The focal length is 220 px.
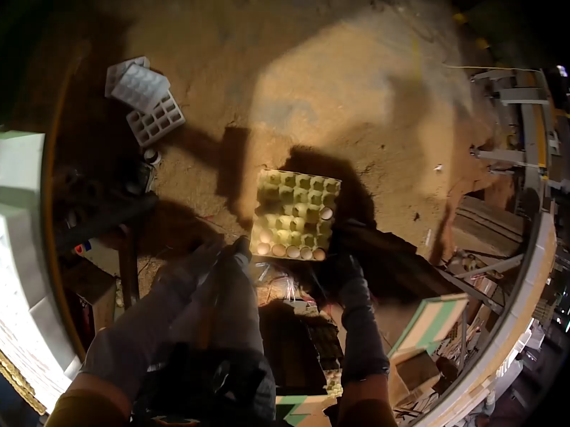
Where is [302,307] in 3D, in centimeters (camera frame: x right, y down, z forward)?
(10.5, 52.7, 114.6)

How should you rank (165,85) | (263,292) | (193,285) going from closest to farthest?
(193,285) < (165,85) < (263,292)

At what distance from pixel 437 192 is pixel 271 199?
3.542ft

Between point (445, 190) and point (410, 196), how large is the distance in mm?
351

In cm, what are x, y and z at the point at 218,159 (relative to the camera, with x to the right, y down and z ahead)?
(-30.8, -25.5, 96.9)

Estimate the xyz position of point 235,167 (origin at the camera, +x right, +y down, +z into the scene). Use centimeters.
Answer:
(-22.7, -21.4, 97.5)

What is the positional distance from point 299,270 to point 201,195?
23.72 inches

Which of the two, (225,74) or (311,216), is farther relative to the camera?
(225,74)

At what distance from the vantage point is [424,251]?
123.5 centimetres

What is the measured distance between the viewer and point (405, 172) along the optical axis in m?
1.09

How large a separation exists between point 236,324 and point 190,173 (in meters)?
0.71

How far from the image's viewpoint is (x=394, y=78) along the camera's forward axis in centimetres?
98.0

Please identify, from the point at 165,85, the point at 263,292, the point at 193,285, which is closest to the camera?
the point at 193,285

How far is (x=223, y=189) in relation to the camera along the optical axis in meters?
0.99

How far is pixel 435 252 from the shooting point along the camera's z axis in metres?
1.26

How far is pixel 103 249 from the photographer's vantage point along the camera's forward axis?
0.93m

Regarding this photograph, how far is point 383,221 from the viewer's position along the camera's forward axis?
3.623 ft

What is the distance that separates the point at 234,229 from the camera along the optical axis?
102.9 cm

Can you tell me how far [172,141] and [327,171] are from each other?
762mm

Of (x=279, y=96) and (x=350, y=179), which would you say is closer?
(x=279, y=96)

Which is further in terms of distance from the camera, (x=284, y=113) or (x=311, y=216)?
(x=284, y=113)

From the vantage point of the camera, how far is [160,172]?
3.027 feet

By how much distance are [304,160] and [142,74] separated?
0.88 m
